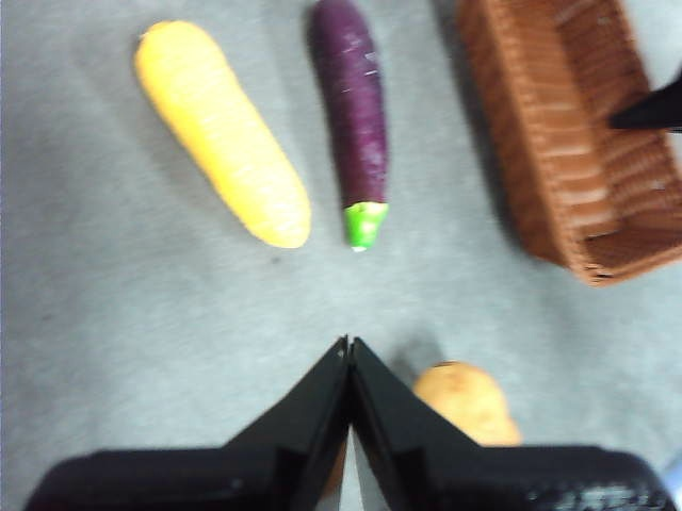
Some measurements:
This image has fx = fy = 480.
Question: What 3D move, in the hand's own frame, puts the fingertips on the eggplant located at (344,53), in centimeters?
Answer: 0.3 centimetres to the left, then 8.4 centimetres up, then 21.8 centimetres forward

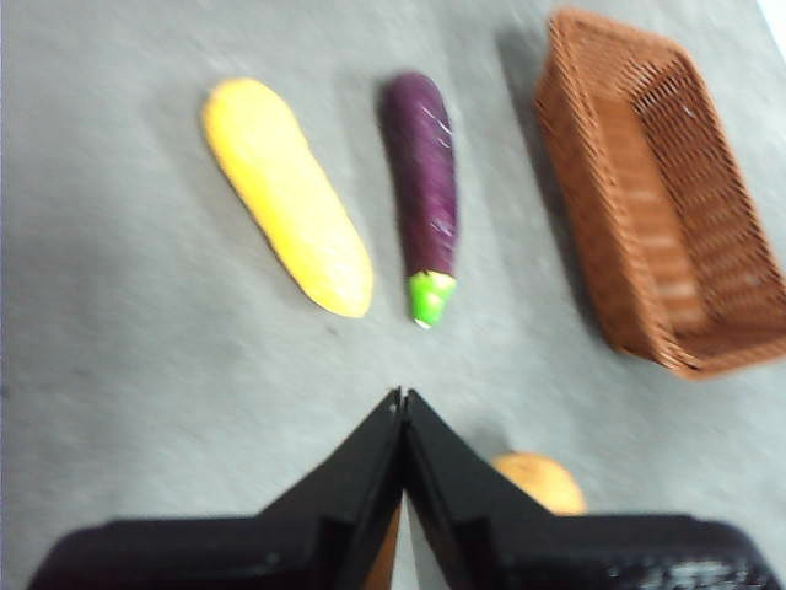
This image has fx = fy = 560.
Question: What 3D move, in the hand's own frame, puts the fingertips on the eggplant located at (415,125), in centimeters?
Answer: 0.8 centimetres to the right, then 4.9 centimetres up, then 24.3 centimetres forward

